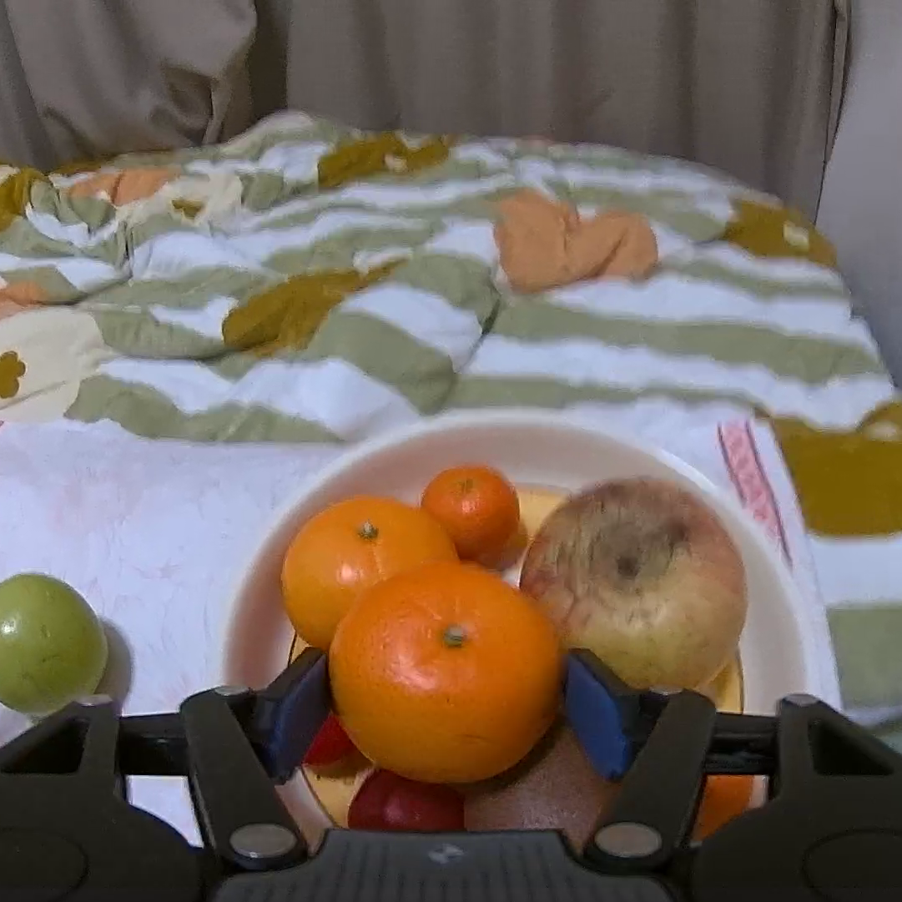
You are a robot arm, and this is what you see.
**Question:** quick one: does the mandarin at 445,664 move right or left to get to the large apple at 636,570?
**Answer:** Right.

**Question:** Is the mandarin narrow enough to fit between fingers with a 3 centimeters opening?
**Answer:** Nope.

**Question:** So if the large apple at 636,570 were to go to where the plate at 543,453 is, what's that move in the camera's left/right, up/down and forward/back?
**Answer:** 1.4 centimeters left / 4.0 centimeters up / 8.0 centimeters forward.

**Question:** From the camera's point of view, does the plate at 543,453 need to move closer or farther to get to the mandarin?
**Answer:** Closer.

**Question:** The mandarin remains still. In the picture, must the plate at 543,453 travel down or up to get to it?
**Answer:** Down.

